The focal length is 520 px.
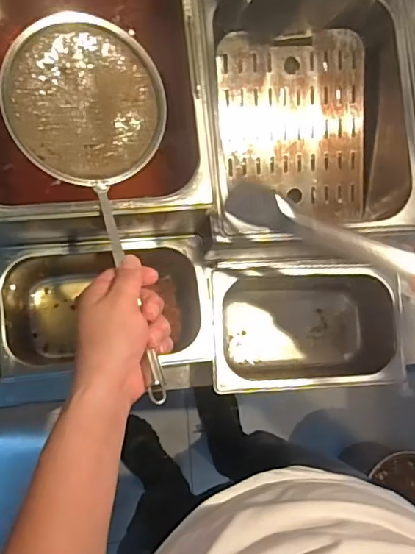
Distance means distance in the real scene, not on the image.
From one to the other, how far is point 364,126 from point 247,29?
0.682ft

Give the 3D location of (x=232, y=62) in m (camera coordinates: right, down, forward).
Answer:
(0.033, -0.281, 0.720)

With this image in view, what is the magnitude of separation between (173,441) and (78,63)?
3.800ft

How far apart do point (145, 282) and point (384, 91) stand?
0.479 meters

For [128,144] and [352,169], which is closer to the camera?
[128,144]

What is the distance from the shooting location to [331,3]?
698mm

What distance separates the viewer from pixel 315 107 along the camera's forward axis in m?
0.744

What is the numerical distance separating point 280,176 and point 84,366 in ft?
1.481

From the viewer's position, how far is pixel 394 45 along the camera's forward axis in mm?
711

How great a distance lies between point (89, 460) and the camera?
14.66 inches

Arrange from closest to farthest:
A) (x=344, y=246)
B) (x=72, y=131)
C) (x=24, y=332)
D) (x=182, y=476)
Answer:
(x=344, y=246) → (x=72, y=131) → (x=24, y=332) → (x=182, y=476)

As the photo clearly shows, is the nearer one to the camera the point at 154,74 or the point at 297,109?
the point at 154,74

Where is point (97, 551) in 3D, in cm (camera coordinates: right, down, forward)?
(-8.2, 20.5, 37.0)

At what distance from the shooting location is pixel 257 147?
74.0 centimetres

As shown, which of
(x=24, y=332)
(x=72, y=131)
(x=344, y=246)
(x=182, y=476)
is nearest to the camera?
(x=344, y=246)

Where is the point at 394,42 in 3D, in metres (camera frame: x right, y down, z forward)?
(0.244, -0.301, 0.704)

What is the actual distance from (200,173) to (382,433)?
1297 millimetres

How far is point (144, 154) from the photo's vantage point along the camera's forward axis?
56.7 centimetres

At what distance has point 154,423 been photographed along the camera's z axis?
1.472 meters

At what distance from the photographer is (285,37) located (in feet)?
2.362

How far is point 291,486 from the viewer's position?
46.5cm

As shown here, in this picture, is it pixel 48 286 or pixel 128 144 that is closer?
pixel 128 144

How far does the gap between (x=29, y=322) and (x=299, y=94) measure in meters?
0.488
